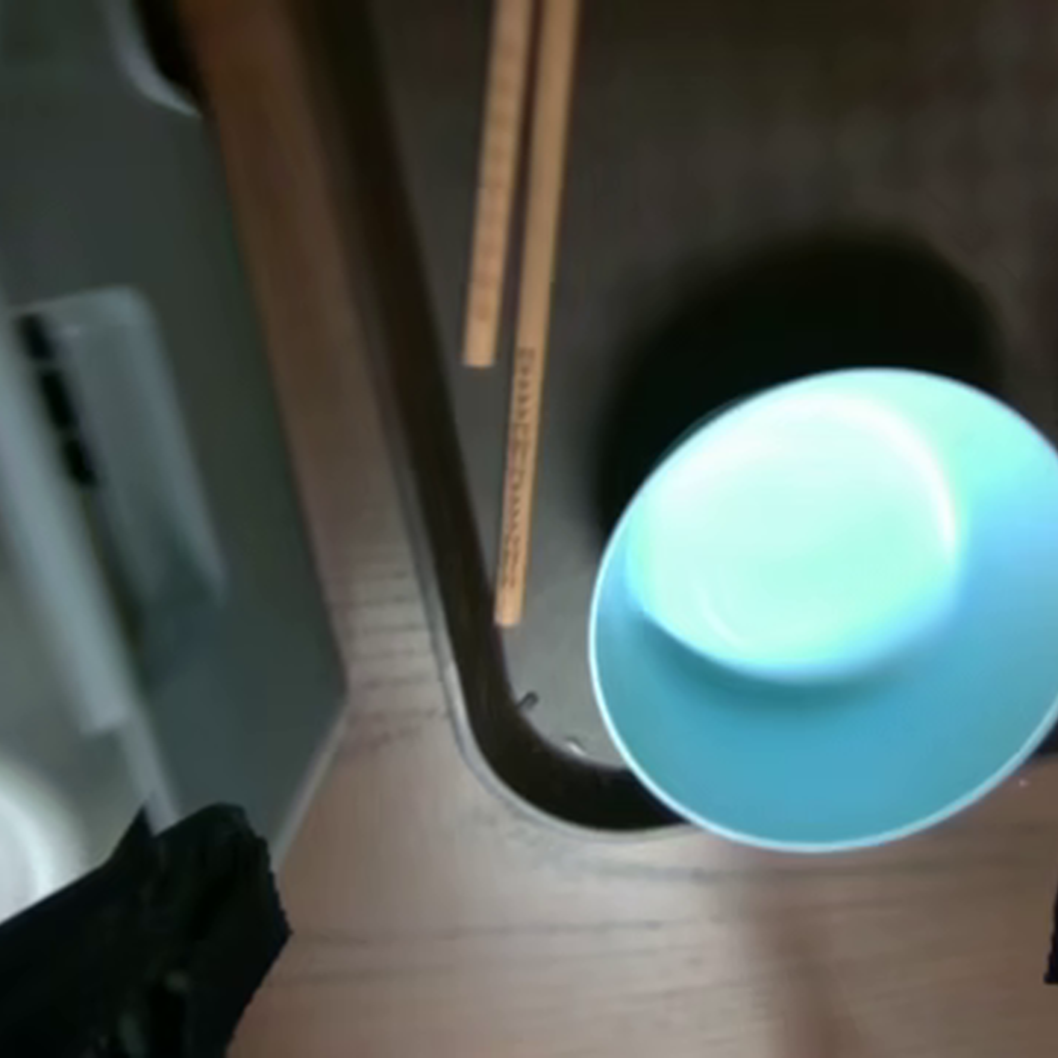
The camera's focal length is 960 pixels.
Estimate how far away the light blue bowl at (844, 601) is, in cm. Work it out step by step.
Real size ≈ 11.5 cm
Opposite edges: (740, 405), (946, 817)
Size in the image = √((946 - 740)² + (817 - 405)²) = 461 px
Distance = focal length × real size / size in the image = 960 × 11.5 / 461 = 23.9 cm
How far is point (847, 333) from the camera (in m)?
0.24
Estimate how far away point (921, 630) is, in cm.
26.8
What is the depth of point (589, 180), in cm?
22.3
